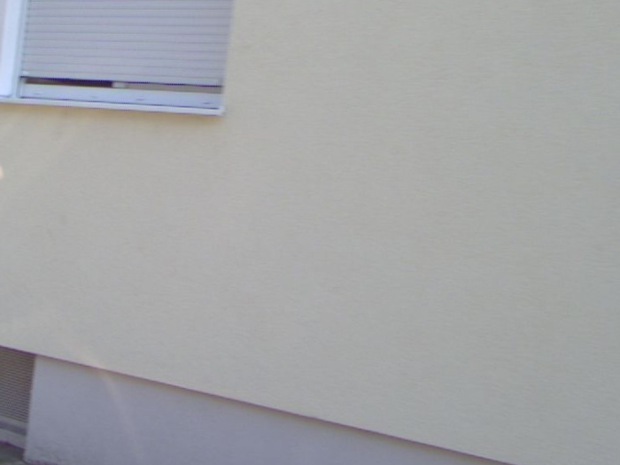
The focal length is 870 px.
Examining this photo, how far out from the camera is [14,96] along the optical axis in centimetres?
466

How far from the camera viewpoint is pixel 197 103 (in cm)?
432

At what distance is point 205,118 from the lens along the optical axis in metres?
4.12

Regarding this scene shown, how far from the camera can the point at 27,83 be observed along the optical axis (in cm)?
466

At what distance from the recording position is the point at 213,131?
414 centimetres

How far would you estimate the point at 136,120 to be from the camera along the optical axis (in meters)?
4.29
